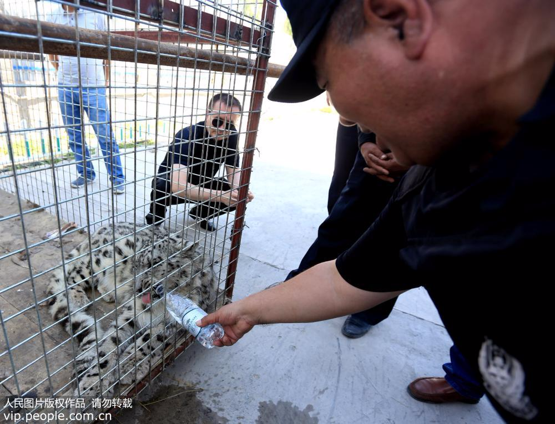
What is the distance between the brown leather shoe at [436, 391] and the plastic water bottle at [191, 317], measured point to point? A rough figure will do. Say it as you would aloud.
eighty-eight centimetres
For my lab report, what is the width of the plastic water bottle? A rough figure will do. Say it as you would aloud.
seven centimetres
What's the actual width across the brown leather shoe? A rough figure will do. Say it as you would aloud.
nine centimetres
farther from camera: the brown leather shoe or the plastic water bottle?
the brown leather shoe
